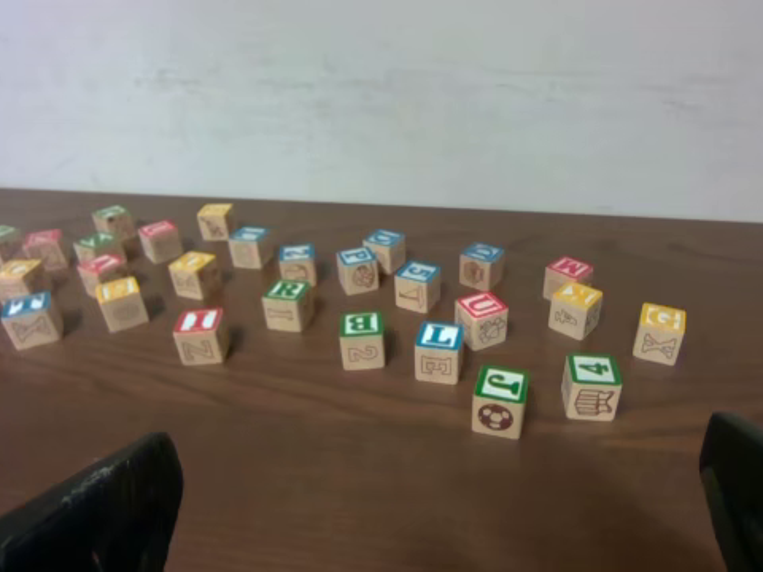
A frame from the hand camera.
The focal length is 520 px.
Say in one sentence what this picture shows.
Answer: The picture shows wooden alphabet blocks with colorful tops spread out on a dark wooden surface, seen from between two dark gripper fingers.
The gripper needs to line up with the red block at column 482, row 318; what side-to-side move does that take? Round it.
Answer: Right by 4 cm.
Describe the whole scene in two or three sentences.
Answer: Many small wooden alphabet blocks are scattered across a dark brown wooden surface, with a plain whitish wall behind it. The blocks have colored tops in red, green, blue and yellow, marked with letters or numbers, and some have pictures on their sides. Two dark gripper fingers are partly visible at the lower left and lower right edges.
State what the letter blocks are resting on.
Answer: A dark brown wooden surface
